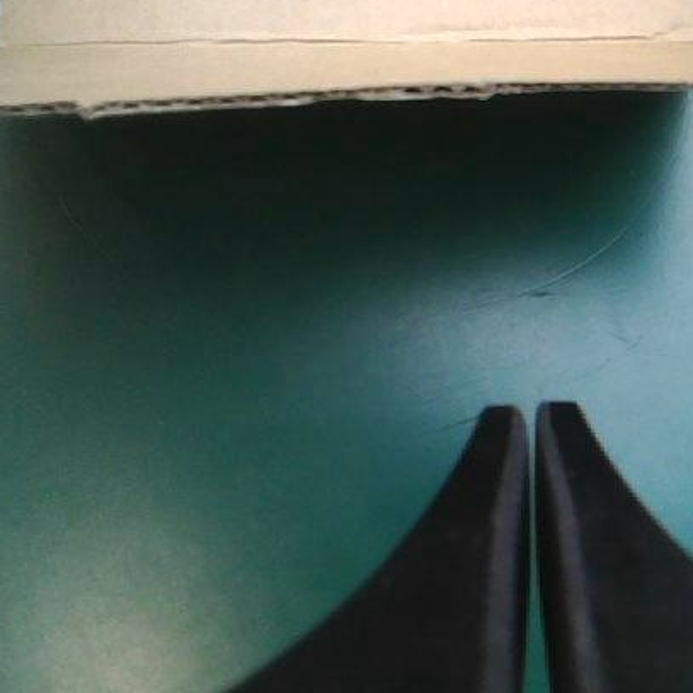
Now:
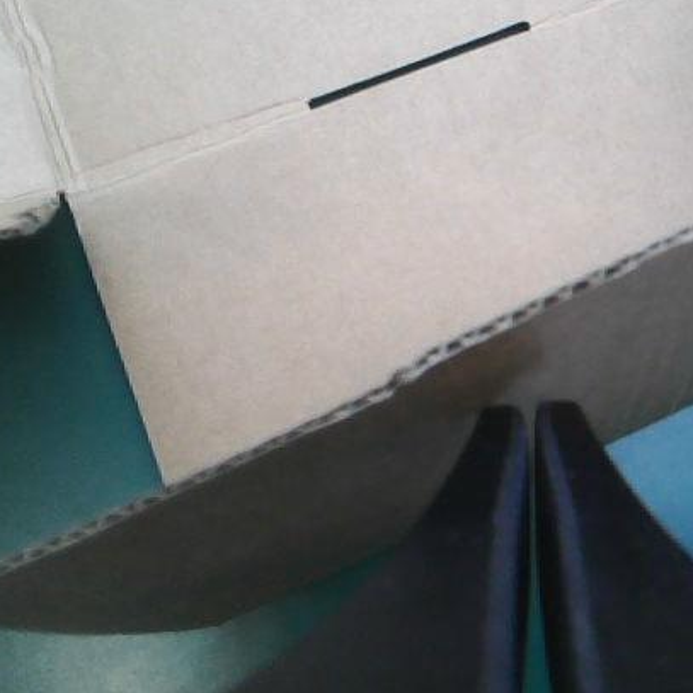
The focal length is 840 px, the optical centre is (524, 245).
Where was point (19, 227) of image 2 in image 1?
moved
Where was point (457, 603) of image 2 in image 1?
on the gripper
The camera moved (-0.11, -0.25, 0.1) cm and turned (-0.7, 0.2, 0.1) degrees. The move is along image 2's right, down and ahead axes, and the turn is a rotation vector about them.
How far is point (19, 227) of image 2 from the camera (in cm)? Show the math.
Same point in image 1: it moved, so can't triangulate
Depth by eye ≈ 19.3 cm
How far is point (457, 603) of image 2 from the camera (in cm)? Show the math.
Same point in image 1: it moves with the camera, so can't triangulate
Depth by eye ≈ 7.0 cm
